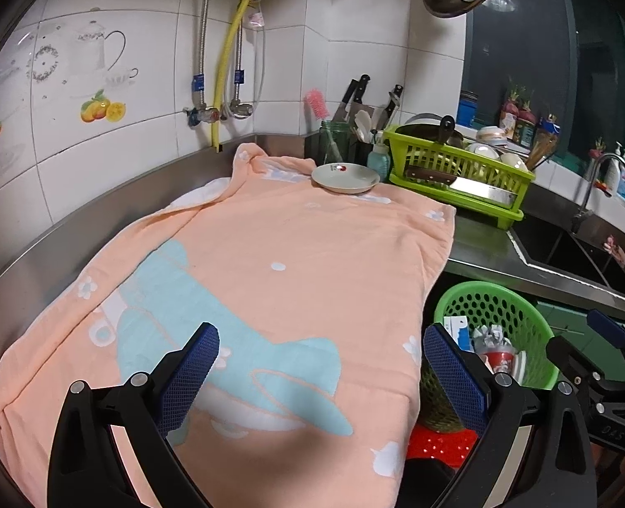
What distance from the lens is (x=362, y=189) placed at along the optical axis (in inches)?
24.28

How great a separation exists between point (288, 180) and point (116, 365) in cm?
62.1

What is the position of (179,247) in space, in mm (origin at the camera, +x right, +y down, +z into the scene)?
(-237, -10, 410)

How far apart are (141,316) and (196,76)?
0.494m

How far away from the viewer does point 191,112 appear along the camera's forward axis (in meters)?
0.471

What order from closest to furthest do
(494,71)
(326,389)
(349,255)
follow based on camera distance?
(326,389) < (349,255) < (494,71)

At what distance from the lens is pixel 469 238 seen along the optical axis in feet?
1.650

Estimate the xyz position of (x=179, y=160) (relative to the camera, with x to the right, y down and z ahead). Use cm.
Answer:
(-29.5, -20.4, 48.2)

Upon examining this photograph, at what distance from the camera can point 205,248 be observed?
0.412 meters

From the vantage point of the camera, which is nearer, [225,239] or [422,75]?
[225,239]

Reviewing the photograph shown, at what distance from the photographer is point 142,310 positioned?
28.8 centimetres

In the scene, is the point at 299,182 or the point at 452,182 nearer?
the point at 452,182

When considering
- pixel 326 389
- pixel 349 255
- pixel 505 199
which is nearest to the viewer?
pixel 326 389

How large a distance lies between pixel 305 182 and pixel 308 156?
0.496 ft

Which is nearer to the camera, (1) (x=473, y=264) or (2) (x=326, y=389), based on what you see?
(2) (x=326, y=389)

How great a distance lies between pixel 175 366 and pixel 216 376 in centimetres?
18.6

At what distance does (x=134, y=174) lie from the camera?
396 millimetres

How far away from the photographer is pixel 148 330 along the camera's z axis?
26.4cm

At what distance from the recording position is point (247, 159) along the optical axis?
683 mm

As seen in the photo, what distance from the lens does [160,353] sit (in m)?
0.241

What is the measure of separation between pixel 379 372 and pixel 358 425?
0.212ft

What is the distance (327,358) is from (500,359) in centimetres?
33.8

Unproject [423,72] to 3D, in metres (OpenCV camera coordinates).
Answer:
(0.369, -0.618, 0.644)
